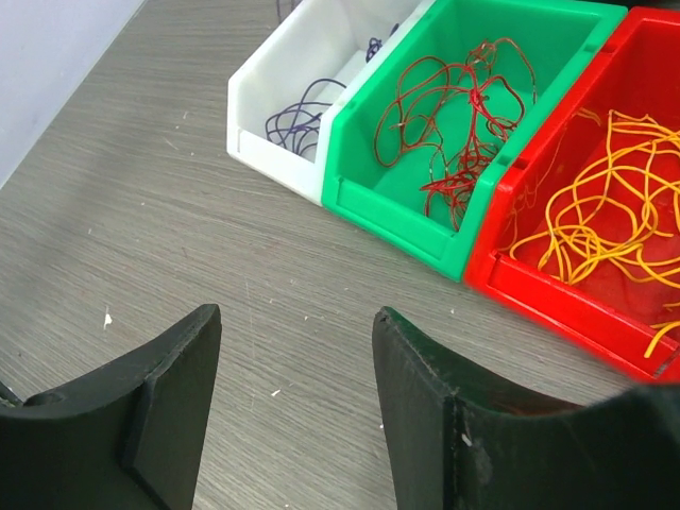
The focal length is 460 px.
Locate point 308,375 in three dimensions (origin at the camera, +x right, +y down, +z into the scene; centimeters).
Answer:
(-2.2, 8.4, 31.9)

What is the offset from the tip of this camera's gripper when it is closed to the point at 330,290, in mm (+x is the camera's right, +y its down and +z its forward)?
(8, 7, 196)

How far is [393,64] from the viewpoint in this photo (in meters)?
0.322

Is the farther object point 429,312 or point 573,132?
point 429,312

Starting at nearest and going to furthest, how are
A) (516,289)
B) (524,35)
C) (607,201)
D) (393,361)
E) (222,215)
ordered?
1. (393,361)
2. (516,289)
3. (607,201)
4. (524,35)
5. (222,215)

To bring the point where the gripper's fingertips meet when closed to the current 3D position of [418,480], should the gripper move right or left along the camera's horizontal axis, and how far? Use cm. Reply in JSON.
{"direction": "right", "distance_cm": 3.1}

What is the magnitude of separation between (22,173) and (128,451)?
649 millimetres

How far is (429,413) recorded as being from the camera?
0.278ft

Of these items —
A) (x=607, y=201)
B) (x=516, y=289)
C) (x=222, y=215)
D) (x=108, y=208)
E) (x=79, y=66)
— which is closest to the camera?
(x=516, y=289)

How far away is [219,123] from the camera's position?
1.581ft

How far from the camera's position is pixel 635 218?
0.291 m

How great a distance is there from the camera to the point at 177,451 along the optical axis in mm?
96

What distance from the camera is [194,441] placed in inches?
4.43

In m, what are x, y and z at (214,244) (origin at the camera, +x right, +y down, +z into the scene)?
(-0.113, -0.009, 0.404)

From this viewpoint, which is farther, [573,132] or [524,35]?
[524,35]

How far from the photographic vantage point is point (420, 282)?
32.6cm

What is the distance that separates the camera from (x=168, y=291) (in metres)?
0.396

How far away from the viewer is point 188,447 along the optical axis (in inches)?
4.17

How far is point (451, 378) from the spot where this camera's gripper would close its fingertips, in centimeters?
7.1

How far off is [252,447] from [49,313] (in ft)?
0.893

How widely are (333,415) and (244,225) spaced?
18.5cm

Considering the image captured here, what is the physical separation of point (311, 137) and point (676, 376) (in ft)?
1.020

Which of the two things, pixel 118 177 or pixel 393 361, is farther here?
pixel 118 177

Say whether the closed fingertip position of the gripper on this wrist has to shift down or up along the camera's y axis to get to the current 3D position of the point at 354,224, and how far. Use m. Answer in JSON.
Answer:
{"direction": "up", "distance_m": 0.044}

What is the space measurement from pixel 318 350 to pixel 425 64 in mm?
222

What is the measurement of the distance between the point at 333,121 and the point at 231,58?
0.285m

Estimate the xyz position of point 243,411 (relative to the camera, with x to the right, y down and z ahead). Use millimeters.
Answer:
(-69, 111, 320)
